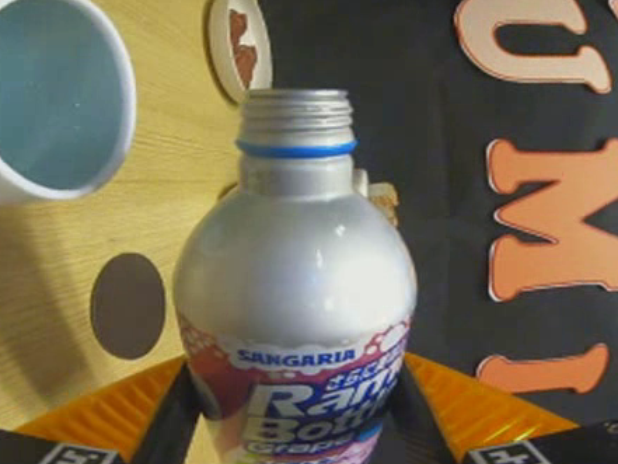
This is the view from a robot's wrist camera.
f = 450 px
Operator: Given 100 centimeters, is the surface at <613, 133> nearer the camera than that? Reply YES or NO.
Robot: YES
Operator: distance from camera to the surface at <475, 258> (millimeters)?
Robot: 720 millimeters
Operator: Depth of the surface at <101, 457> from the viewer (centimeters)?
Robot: 7.6 centimeters
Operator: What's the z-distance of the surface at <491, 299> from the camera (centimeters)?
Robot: 71.8 centimeters
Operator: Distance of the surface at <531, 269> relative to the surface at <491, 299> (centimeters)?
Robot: 9.1 centimeters
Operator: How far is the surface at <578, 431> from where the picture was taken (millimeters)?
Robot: 81 millimeters
